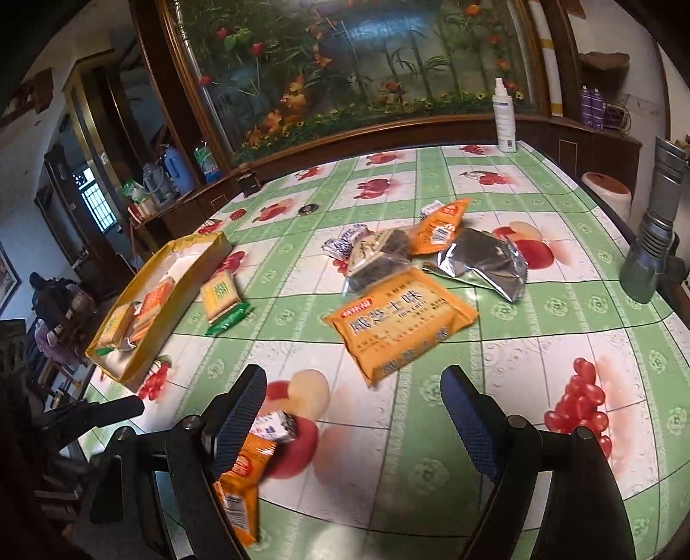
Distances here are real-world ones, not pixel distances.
Q1. Let me check the distance from the spot at (442,291) to the spot at (319,505). Reply in plain English.
A1. It comes to 17.7 cm.

Q2. When you look at this photo, can you tell me which of the two, the spot at (442,291) or the spot at (455,363), is positioned farther away from the camera that took it? Reply in plain English.
A2. The spot at (442,291) is farther.

Q3. the depth at the spot at (319,505)? Reply in plain English.
A3. 12.5 cm.

Q4. I want the depth gap: how far behind the spot at (528,274) is the spot at (160,269)? Reply in plain English.
A4. About 22.7 cm further away.

Q5. Looking at this photo, what's the depth of the spot at (230,314)? Reply in plain English.
A5. Roughly 26.8 cm from the viewpoint.

Q6. What's the straight distance from the spot at (385,275) over to the spot at (160,269)? Reply in plain English.
A6. About 46.6 cm.

Q7. depth of the spot at (385,275)
Reply in plain English.
A7. The camera is 22.6 cm from the spot at (385,275).

Q8. If you stretched a string from the spot at (528,274) straight to the spot at (455,363), how long would it be? Reply in plain English.
A8. Roughly 11.8 cm in a straight line.

